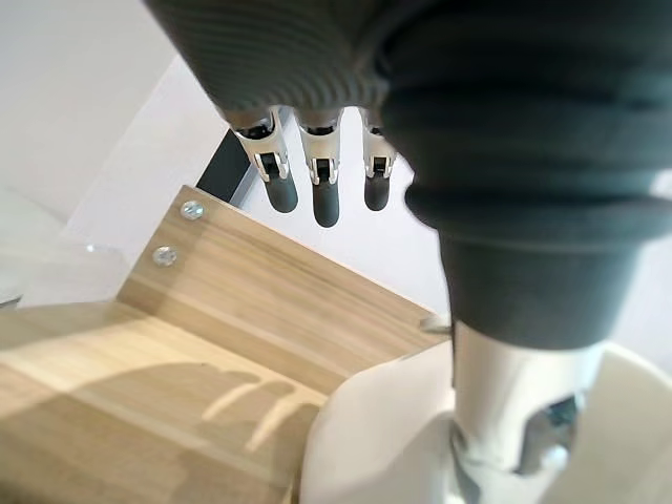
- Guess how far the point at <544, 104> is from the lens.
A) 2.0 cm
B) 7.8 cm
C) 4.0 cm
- C
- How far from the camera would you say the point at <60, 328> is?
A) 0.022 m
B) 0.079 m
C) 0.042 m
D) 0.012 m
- B
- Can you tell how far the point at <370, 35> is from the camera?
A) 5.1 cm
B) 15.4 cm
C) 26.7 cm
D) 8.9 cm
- A
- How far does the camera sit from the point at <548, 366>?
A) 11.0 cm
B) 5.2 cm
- B
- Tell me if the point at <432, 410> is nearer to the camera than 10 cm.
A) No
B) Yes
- B
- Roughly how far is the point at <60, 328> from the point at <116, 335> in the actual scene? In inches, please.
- 0.6 in.
